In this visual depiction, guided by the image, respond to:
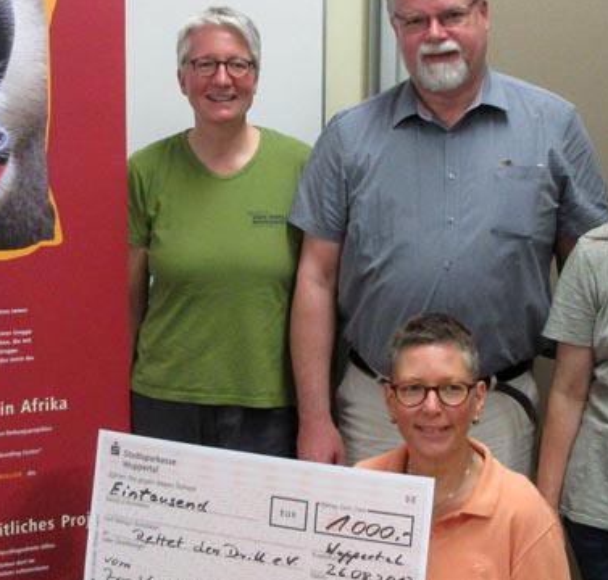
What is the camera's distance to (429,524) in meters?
1.82

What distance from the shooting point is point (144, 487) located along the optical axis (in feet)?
6.56

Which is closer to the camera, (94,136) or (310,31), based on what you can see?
(94,136)

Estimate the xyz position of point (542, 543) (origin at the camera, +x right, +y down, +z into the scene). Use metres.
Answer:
(0.34, 0.36, 1.90)

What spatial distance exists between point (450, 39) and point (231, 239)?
0.55m

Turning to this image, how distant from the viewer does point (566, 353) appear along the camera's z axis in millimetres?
2304

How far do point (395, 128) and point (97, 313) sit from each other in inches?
25.7

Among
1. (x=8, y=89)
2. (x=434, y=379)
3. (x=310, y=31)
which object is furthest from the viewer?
(x=310, y=31)

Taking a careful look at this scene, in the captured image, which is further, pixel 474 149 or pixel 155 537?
pixel 474 149

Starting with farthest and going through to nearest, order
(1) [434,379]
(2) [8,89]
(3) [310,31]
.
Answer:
(3) [310,31], (2) [8,89], (1) [434,379]

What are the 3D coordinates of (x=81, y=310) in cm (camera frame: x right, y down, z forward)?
(-41, 4, 246)

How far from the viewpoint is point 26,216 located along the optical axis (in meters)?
2.39

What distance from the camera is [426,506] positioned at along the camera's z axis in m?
1.82

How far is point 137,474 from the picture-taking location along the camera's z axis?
6.57ft

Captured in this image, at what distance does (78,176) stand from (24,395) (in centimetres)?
41

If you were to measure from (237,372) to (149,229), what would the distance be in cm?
34

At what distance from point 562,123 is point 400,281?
0.43 m

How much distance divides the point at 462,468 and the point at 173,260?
823 millimetres

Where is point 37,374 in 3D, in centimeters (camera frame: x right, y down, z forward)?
(-49, 15, 242)

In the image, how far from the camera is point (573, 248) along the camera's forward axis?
242 cm

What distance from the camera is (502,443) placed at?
247 centimetres

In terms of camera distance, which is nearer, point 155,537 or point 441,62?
point 155,537

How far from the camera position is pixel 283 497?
75.0 inches
